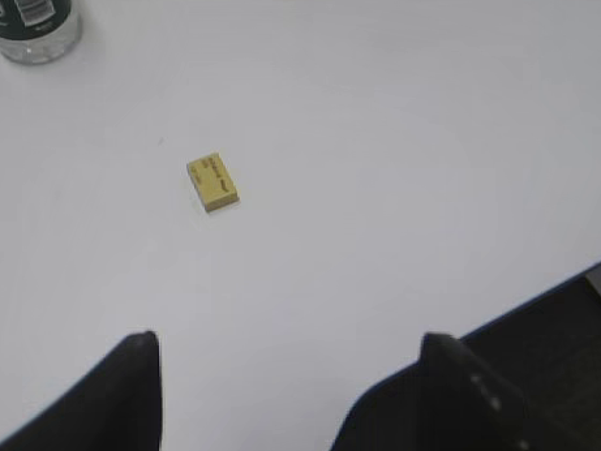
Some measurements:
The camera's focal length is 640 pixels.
depth to point (469, 422):
9.3 centimeters
closer to camera (point (224, 99) vs point (556, 403)):
point (224, 99)
point (69, 368) depth from viewpoint:
33.6 centimeters
